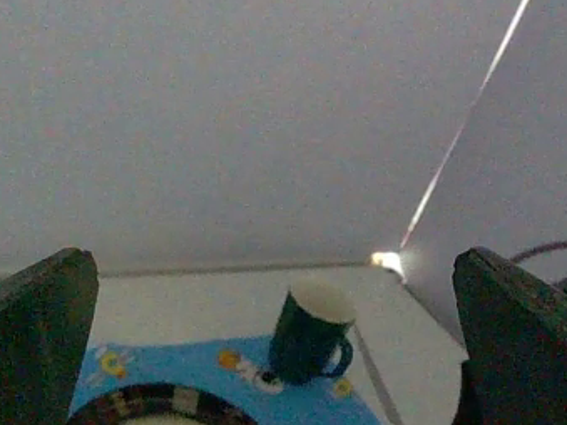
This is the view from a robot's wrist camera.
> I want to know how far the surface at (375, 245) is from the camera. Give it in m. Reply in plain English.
Looking through the camera, the surface at (375, 245) is about 1.137 m away.
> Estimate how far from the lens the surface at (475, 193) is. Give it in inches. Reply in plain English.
In camera coordinates, the surface at (475, 193) has a depth of 41.0 in.
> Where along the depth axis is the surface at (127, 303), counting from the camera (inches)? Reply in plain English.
The surface at (127, 303) appears at a camera distance of 31.7 in.
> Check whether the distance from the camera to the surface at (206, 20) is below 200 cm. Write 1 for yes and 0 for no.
1
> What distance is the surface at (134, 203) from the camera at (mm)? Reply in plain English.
The depth of the surface at (134, 203) is 833 mm.
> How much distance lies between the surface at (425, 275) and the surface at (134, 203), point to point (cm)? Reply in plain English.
Between the surface at (425, 275) and the surface at (134, 203), the distance is 53.9 cm.
